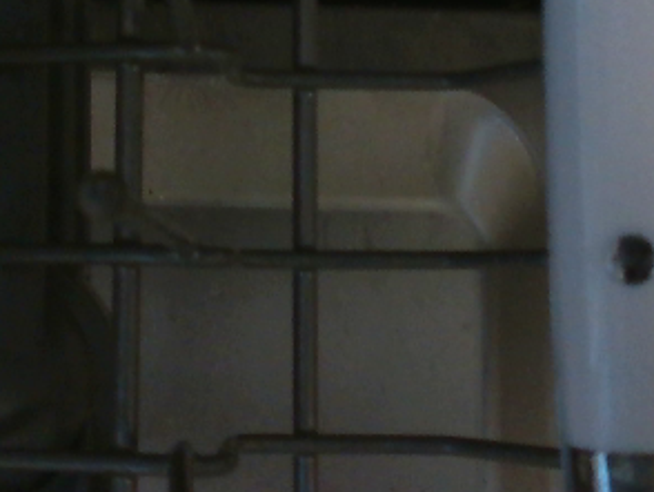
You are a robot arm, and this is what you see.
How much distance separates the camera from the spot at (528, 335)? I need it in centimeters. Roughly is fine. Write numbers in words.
Sixty centimetres.
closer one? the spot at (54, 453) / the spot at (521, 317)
The spot at (54, 453).
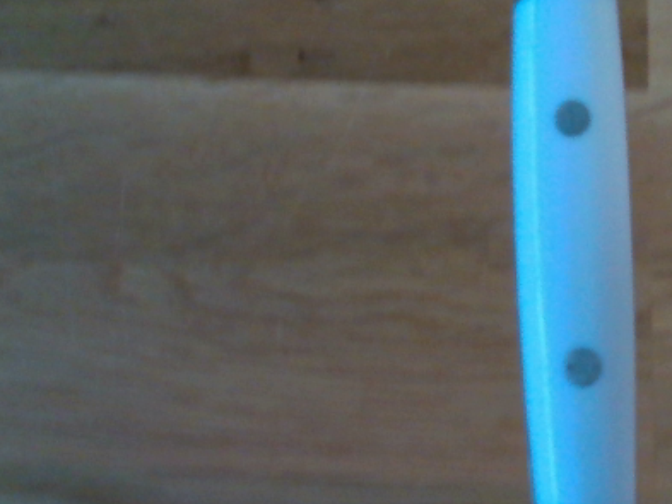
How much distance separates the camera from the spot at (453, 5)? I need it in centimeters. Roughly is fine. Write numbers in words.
Twenty-six centimetres.
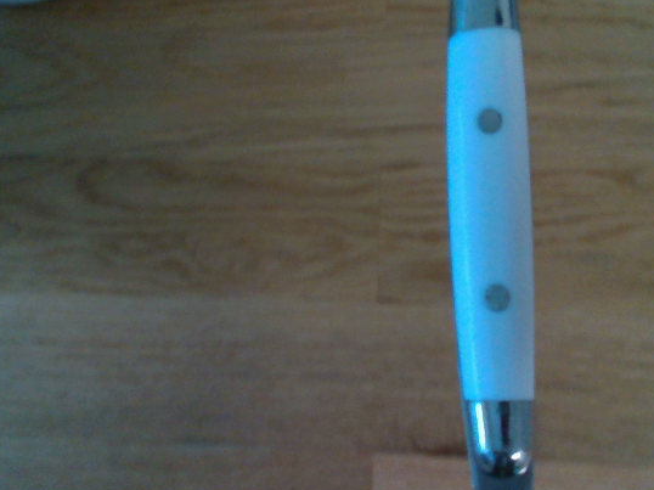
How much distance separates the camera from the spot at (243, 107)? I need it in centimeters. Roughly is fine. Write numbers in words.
Twenty-six centimetres.
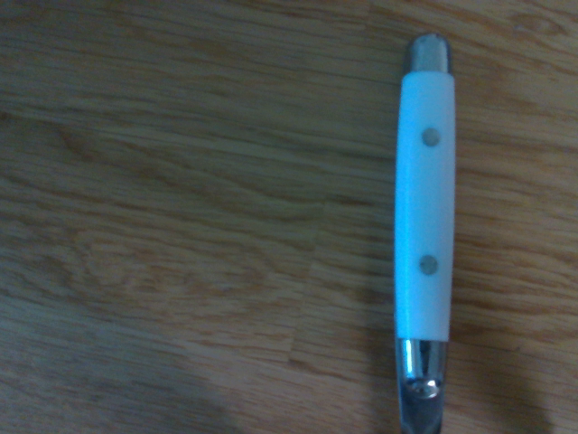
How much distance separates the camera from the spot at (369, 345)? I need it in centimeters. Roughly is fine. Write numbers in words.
Sixteen centimetres.
